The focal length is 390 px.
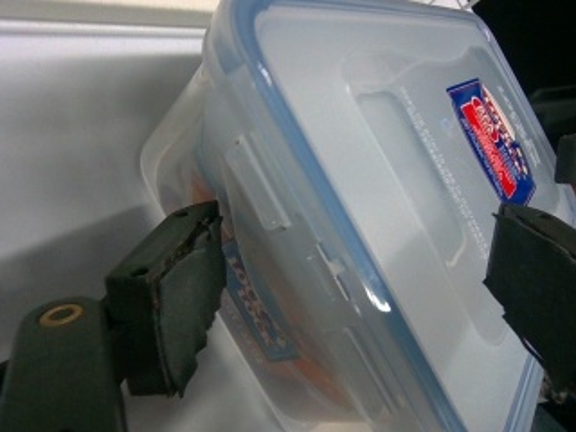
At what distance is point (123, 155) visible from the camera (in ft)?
0.390

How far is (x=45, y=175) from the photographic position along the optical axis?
10.4 centimetres

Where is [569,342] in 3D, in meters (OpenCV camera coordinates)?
(0.053, 0.024, 0.068)

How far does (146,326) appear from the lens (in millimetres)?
65

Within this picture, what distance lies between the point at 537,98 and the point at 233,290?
0.259 metres

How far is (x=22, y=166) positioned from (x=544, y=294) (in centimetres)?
12.4

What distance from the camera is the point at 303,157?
0.081m

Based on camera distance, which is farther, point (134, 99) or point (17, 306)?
point (134, 99)

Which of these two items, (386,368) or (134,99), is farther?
(134,99)

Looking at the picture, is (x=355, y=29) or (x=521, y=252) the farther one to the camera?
(x=355, y=29)

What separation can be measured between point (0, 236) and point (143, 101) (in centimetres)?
5.7

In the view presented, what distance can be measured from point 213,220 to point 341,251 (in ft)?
0.091

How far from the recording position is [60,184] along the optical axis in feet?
0.347

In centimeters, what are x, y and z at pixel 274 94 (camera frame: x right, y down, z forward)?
(-0.3, -2.5, 8.0)

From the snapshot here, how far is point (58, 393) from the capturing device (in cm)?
4.7

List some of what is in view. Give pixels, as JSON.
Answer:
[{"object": "box", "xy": [362, 207]}]

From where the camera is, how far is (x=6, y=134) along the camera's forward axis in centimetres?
10.2

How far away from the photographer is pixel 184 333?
7.4 centimetres
